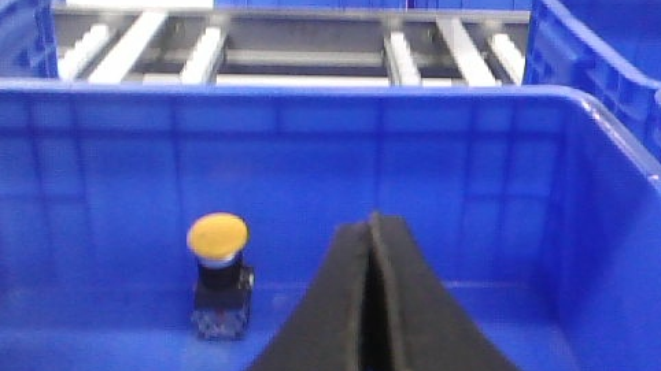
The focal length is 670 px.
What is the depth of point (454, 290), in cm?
48.1
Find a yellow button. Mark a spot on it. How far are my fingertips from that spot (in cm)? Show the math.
Where the fingertips would meet: at (371, 270), depth ~ 11.7 cm
Yellow button: at (220, 233), depth ~ 41.8 cm
Ahead = object depth - fingertip depth = 41.8 - 11.7 = 30.1 cm
Right of the fingertips ~ -9.2 cm
Down from the fingertips ~ 5.8 cm
Distance = sqrt(ahead**2 + right**2 + down**2) = sqrt(30.1**2 + (-9.2)**2 + 5.8**2) = 32.0 cm
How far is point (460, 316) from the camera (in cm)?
8.3
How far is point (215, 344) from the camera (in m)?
0.432
